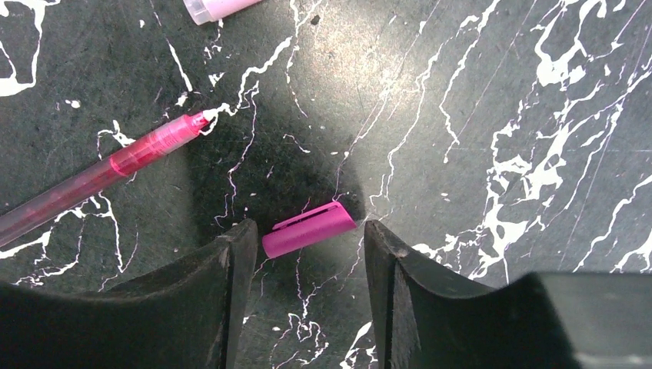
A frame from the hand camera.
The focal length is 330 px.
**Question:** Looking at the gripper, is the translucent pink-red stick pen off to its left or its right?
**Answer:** Left.

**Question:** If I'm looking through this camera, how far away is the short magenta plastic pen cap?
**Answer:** 0.150 metres.

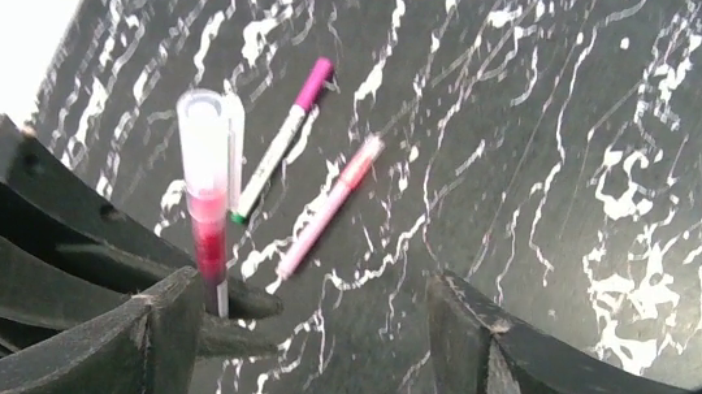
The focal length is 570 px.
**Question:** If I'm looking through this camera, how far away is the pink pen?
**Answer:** 0.401 metres.

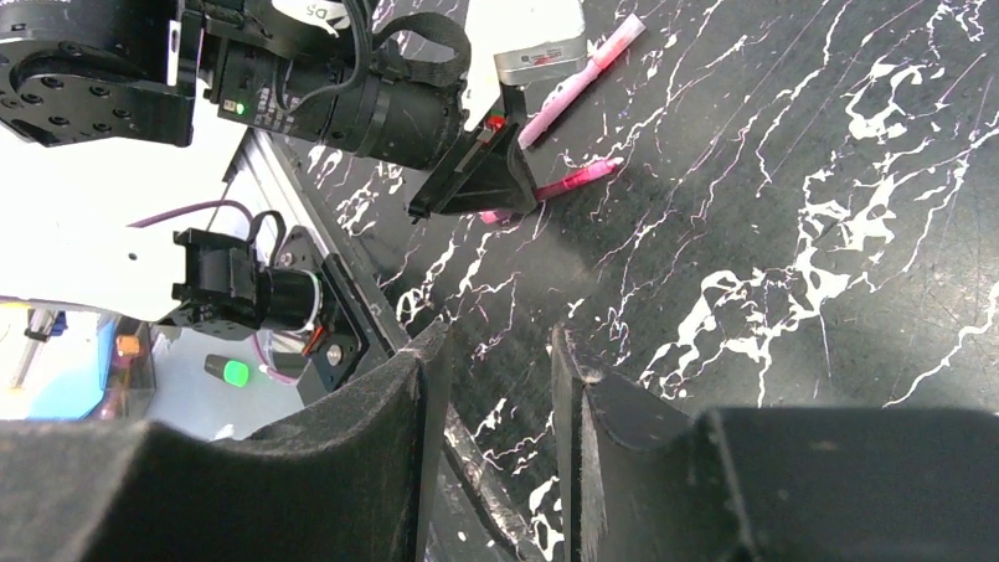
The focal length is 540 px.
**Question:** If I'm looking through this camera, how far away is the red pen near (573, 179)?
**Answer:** 0.371 metres.

